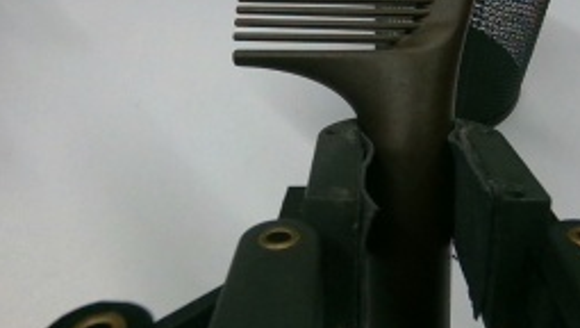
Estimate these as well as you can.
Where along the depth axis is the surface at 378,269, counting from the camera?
91 millimetres.
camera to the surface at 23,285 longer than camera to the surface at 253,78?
Nope.
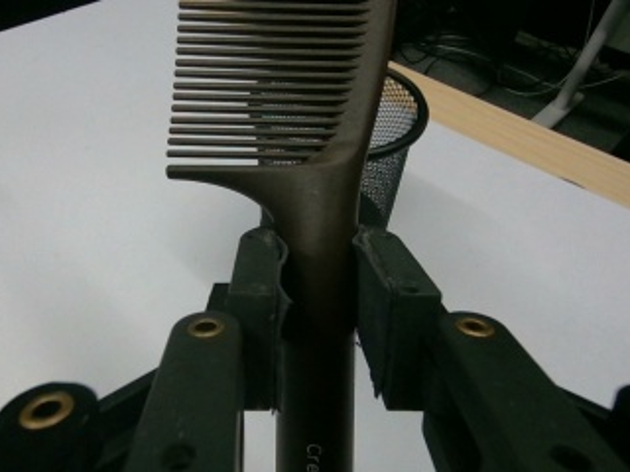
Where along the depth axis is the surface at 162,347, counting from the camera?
230 millimetres.
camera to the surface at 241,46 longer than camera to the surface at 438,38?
Nope.
